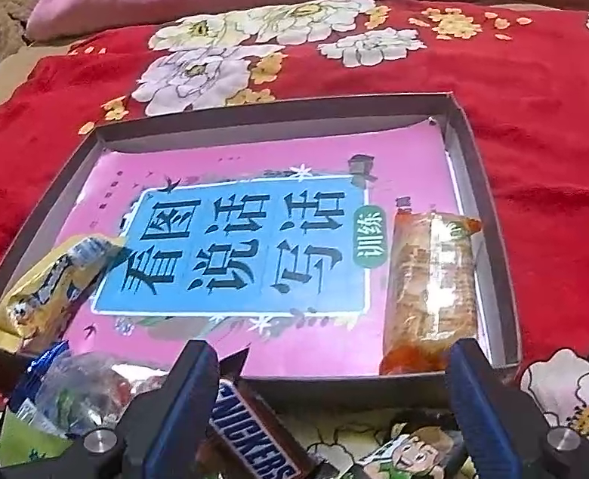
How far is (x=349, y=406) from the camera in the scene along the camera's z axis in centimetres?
19.7

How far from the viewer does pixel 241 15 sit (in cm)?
58.7

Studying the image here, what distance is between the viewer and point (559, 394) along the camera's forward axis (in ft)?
0.577

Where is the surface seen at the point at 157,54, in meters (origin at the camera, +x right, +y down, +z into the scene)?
(-0.168, -0.220, 0.510)

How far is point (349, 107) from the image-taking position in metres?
0.344

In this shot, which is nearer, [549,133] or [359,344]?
[359,344]

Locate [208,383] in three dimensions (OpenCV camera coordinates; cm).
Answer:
(-2.1, 3.5, 10.9)

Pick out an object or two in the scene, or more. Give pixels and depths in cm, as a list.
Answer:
- orange biscuit pack (428, 285): 21.0 cm
- shallow grey box (479, 197): 25.7 cm
- pink book (264, 182): 32.6 cm

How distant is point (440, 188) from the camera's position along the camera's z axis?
0.288 meters

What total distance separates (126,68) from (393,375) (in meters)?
0.507

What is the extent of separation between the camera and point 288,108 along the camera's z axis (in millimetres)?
352

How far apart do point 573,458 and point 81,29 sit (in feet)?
2.999

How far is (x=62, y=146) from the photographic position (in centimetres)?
42.0

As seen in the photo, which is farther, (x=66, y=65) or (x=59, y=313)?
(x=66, y=65)

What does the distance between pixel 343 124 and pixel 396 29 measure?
19.9 centimetres

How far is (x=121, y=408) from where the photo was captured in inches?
6.40

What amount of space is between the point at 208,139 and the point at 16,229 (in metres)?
0.182

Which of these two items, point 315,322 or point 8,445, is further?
point 315,322
